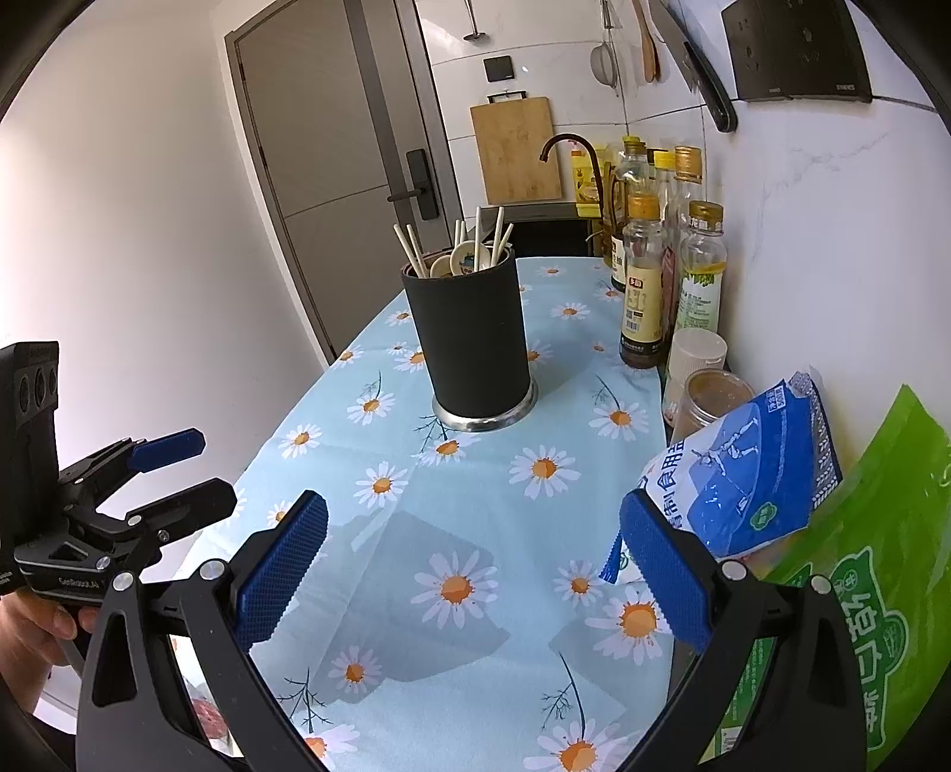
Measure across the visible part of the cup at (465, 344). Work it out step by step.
Real size ~ 9.9 cm
Opposite edges: (423, 352), (524, 334)
Size in the image = sqrt((524 - 423)**2 + (352 - 334)**2) = 103 px
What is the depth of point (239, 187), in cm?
122.3
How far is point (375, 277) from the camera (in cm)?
150.7
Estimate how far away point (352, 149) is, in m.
1.135
